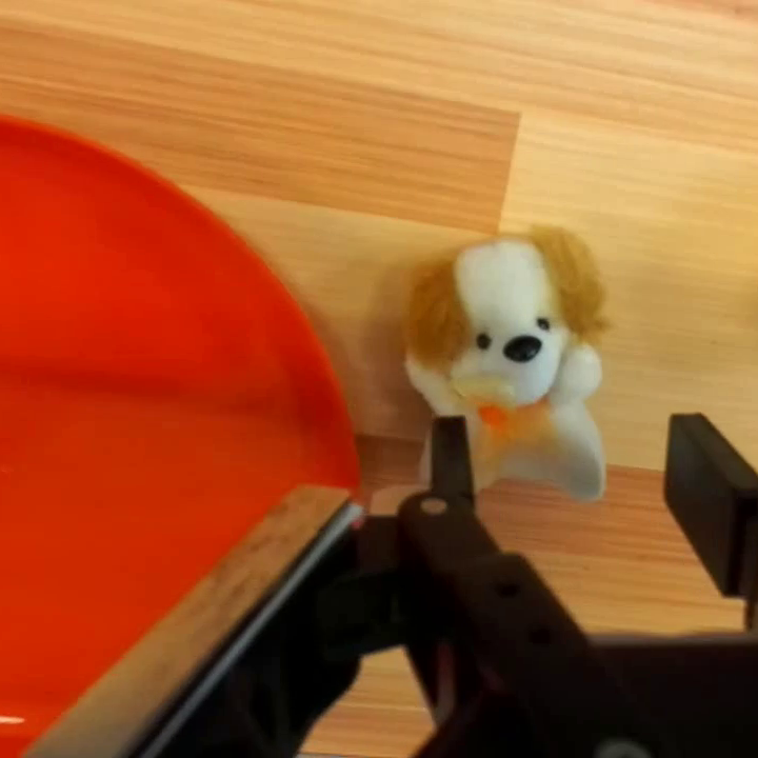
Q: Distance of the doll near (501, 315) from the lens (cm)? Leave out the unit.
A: 18.5
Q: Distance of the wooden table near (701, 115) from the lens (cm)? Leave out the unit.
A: 19.9
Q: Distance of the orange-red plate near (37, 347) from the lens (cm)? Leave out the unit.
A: 19.8
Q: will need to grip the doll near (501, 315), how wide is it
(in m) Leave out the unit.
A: 0.050
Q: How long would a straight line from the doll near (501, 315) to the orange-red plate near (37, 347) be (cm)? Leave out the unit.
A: 11.9
